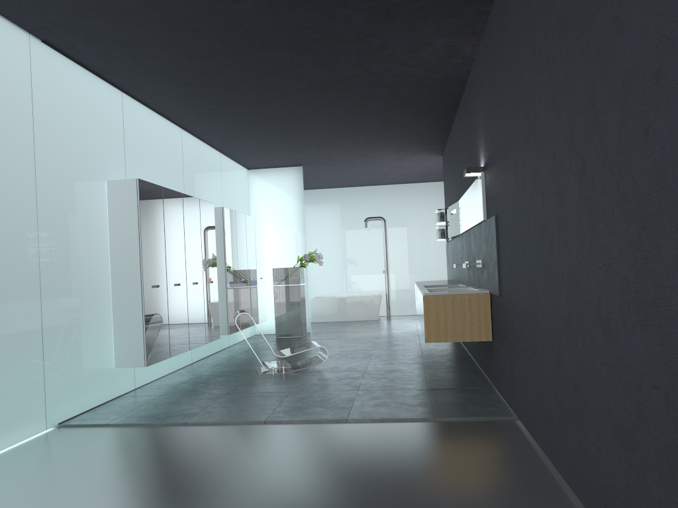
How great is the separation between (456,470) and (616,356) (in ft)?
5.72

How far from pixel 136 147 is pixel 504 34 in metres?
4.95

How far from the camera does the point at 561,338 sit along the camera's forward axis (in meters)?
3.59

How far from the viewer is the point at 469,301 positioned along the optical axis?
21.3 feet

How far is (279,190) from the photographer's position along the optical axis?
43.6ft

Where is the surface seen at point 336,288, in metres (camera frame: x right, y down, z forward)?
(-0.09, 0.62, 17.00)

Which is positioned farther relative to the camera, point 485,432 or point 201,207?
point 201,207

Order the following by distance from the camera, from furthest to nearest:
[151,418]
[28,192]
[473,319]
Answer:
[473,319], [151,418], [28,192]

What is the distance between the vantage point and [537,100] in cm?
391

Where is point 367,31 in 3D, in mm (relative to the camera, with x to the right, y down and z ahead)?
(285, -2382, 5935)

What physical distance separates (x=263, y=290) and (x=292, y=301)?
2.41 feet

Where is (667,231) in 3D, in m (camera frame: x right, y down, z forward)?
(1.16, -0.12, 2.08)

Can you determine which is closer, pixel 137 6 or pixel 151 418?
pixel 137 6

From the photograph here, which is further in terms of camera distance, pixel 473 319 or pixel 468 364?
pixel 468 364

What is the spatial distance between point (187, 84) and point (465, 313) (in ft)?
14.4

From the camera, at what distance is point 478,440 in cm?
467

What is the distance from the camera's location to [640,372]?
2374 mm

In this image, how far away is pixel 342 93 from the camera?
26.2 feet

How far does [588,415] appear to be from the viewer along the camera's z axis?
3097 mm

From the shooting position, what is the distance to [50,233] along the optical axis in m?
5.79

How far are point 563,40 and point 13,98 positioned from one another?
469 cm

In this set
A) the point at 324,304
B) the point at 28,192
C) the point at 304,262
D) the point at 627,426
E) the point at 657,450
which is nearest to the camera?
the point at 657,450

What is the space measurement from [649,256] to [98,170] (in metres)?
6.10
